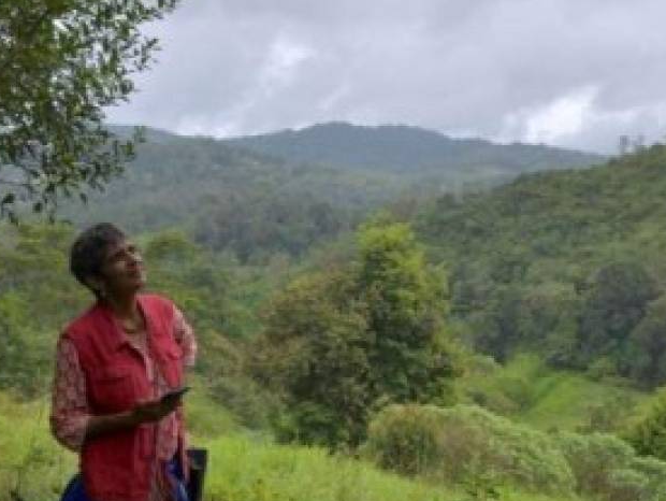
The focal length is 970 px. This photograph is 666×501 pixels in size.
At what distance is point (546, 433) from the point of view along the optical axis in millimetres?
16951

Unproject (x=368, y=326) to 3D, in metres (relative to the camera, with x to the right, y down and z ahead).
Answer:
(1.02, 2.20, 28.14)

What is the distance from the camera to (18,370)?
2045 centimetres

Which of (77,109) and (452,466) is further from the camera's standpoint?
(452,466)

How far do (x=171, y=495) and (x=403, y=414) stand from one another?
11.6 meters

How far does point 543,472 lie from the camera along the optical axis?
1263 centimetres

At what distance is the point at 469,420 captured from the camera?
48.4 feet

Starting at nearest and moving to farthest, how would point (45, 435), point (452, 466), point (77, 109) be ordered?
point (77, 109) → point (45, 435) → point (452, 466)

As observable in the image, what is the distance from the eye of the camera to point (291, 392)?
27.5 m

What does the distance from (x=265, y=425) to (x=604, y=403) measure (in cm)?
2531

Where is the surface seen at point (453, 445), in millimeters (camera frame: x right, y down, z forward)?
(1609, 2618, 13071)

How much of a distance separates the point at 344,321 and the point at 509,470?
51.5ft

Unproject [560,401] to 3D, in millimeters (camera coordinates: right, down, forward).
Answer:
(12311, 8286, 53972)

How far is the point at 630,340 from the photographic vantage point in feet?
194

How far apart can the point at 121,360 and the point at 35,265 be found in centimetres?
2212

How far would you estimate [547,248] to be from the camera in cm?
7553

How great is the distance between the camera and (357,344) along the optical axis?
27645 millimetres

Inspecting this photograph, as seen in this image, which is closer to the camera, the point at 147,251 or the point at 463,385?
the point at 147,251

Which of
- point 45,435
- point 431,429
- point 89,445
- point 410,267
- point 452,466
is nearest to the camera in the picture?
point 89,445

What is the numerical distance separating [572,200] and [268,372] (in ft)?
194

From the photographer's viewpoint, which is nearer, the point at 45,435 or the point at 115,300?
the point at 115,300

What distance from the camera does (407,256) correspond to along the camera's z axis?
29613 millimetres

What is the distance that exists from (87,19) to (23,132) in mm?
480
